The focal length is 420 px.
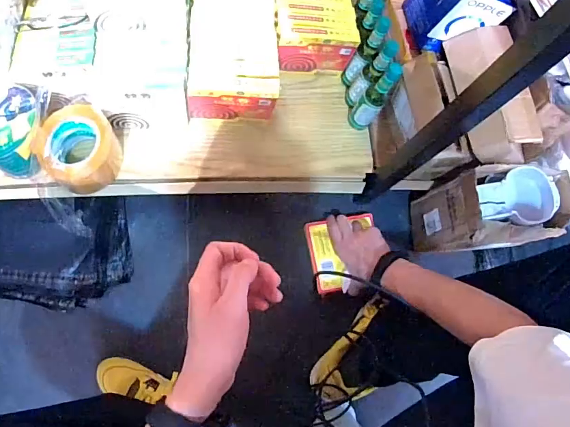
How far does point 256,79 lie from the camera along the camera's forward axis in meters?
0.594

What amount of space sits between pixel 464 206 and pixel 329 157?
24.9 cm

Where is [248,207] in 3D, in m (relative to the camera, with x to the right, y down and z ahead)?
(-0.068, -0.011, 0.791)

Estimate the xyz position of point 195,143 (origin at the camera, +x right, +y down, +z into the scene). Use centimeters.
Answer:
(-15.0, -12.0, 69.4)

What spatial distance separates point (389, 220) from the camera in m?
0.833

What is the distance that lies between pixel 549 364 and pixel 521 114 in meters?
0.383

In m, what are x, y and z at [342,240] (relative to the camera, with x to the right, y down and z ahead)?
(0.102, 0.046, 0.737)

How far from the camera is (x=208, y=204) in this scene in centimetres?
77.0

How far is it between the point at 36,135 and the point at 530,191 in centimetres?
79.6

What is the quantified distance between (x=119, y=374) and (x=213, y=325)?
0.426 m

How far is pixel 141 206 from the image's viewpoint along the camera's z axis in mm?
735

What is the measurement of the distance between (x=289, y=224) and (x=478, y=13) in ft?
1.687

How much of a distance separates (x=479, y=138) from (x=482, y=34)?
18.5cm

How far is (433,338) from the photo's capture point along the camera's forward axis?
643mm

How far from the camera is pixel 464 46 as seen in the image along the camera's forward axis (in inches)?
24.37

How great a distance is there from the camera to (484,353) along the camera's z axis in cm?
36.8

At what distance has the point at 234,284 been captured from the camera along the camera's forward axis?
0.346 meters

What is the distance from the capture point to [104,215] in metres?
0.717
